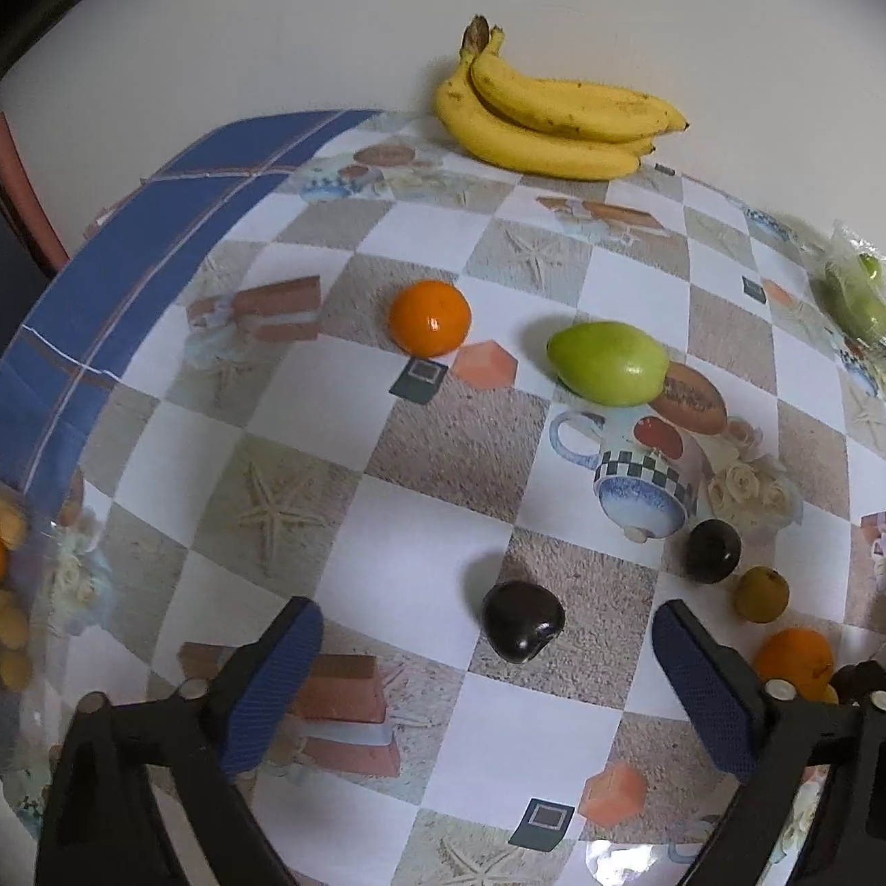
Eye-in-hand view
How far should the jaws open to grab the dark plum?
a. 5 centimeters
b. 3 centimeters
b
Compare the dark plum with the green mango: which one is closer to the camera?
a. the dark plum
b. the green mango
a
